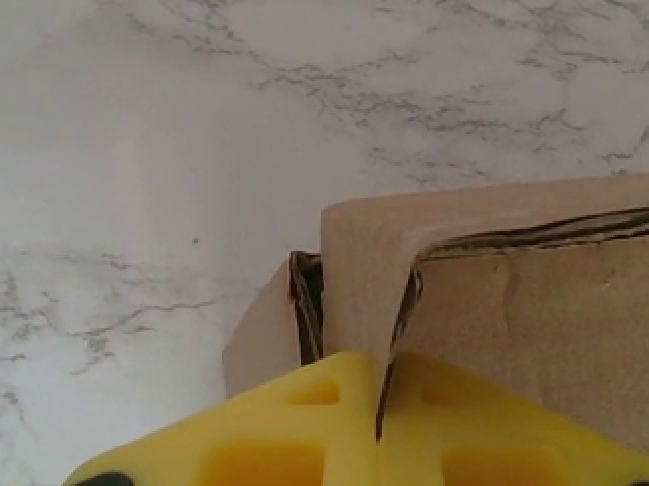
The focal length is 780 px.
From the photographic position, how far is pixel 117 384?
26.0 centimetres

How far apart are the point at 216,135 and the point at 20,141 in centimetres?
6.5

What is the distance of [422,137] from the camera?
29.1cm

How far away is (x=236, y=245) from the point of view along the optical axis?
27.3 centimetres

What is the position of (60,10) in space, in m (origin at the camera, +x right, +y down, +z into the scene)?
(-0.094, -0.082, 0.272)

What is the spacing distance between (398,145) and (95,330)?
0.124m

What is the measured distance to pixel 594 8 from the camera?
31.3 cm

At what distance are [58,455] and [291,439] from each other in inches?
7.94

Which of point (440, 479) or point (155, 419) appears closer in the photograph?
point (440, 479)

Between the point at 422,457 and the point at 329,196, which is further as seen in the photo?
the point at 329,196

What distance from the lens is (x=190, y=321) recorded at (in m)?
0.266

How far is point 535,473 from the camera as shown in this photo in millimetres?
72

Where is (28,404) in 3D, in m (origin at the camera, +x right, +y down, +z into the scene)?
(-0.092, 0.050, 0.254)

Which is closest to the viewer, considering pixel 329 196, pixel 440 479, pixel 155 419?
pixel 440 479

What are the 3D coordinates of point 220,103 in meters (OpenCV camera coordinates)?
(-0.037, -0.051, 0.279)

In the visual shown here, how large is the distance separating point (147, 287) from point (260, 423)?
0.196m

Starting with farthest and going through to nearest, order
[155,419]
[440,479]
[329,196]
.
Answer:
[329,196], [155,419], [440,479]

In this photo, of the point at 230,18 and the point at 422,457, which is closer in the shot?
the point at 422,457

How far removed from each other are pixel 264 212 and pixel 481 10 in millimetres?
122

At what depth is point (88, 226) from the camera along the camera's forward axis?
0.868 feet

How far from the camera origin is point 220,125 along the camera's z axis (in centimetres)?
27.7

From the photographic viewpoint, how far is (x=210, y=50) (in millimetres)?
281
